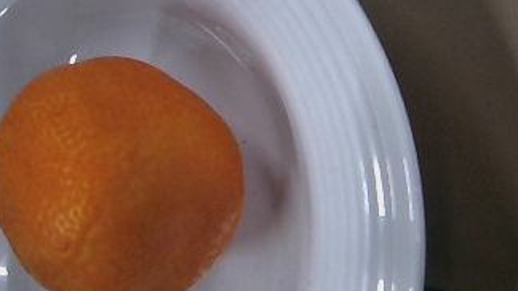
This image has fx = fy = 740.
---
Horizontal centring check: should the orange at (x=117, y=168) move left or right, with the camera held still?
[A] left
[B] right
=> [B]
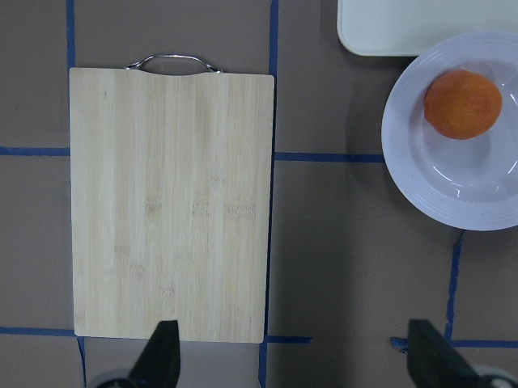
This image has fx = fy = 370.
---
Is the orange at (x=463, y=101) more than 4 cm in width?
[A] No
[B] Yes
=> [B]
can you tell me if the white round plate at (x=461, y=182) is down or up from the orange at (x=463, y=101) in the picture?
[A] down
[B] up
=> [A]
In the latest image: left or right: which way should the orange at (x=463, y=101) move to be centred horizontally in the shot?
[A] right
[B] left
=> [B]
